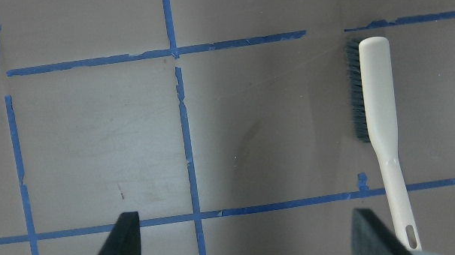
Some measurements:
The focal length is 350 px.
> In the gripper's frame, where vertically is the brush compared with the gripper's line of pointing (cm)?
7.7 cm up
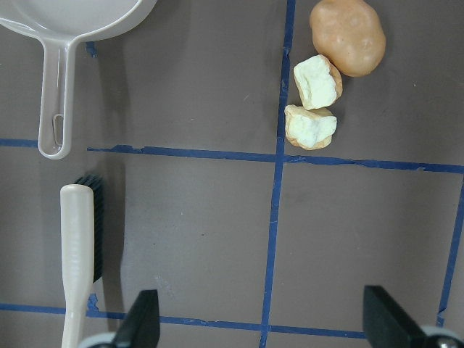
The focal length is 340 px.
> In the gripper's frame, where vertically is the brush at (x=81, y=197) compared with the gripper's line of pointing (cm)?
0.3 cm up
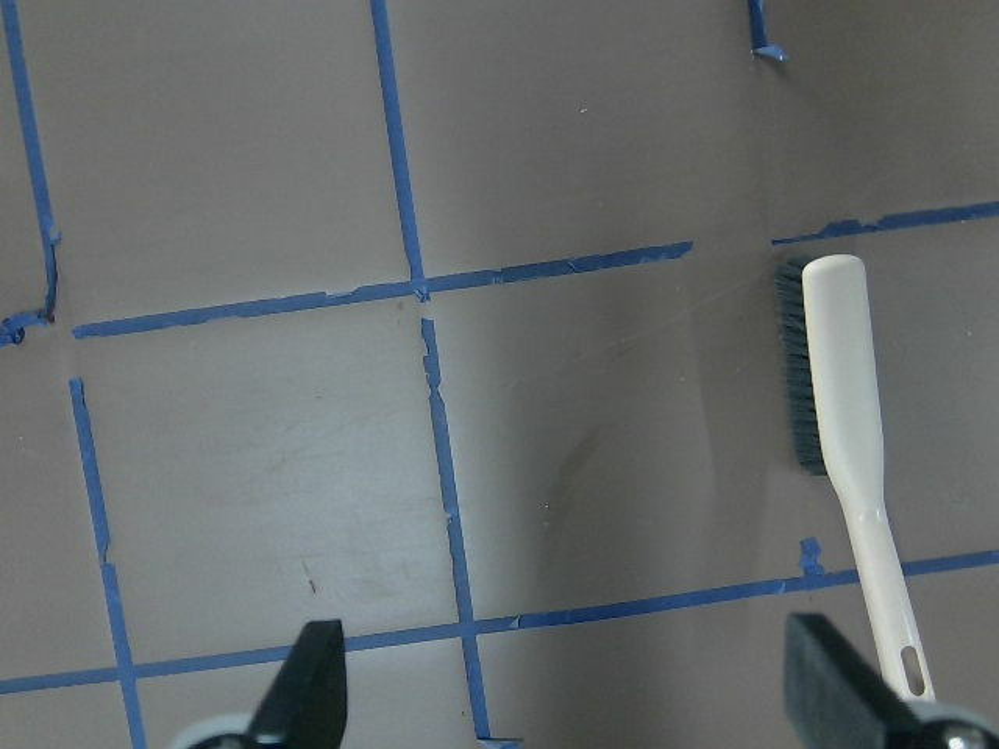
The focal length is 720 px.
> In the gripper's frame, where vertically is the brush compared with the gripper's line of pointing (cm)?
7.7 cm up
